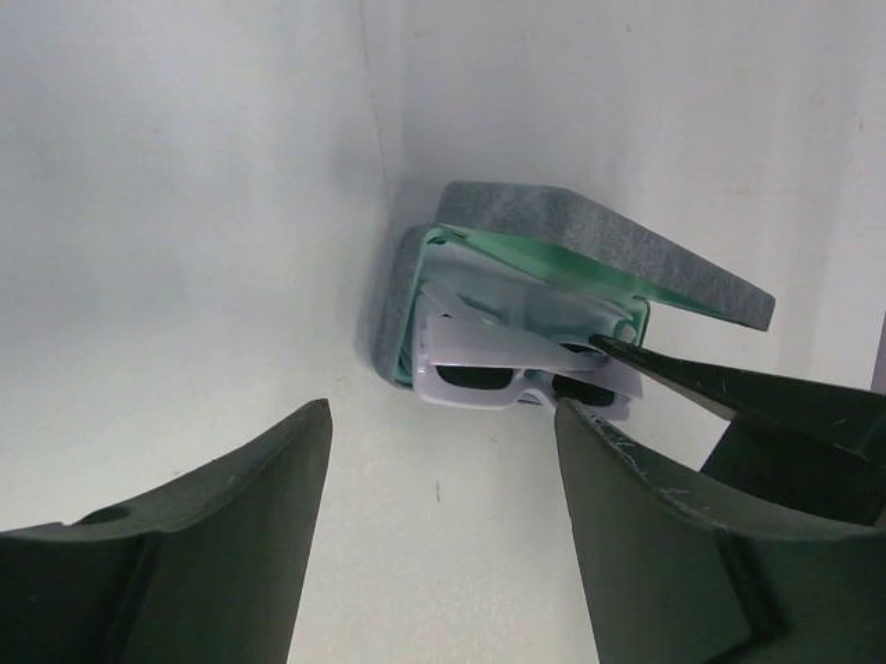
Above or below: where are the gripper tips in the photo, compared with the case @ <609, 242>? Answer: In the photo, the gripper tips are below the case @ <609, 242>.
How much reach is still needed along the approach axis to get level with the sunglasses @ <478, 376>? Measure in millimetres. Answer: The sunglasses @ <478, 376> is 53 millimetres ahead.
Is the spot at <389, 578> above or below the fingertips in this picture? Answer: The spot at <389, 578> appears below the fingertips in the picture.
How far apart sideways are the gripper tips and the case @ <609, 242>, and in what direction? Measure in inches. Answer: Something like 2.1 inches right.
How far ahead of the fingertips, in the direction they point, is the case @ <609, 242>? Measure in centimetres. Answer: Approximately 5.2 centimetres.
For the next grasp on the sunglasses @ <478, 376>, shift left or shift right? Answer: I'm going with right.
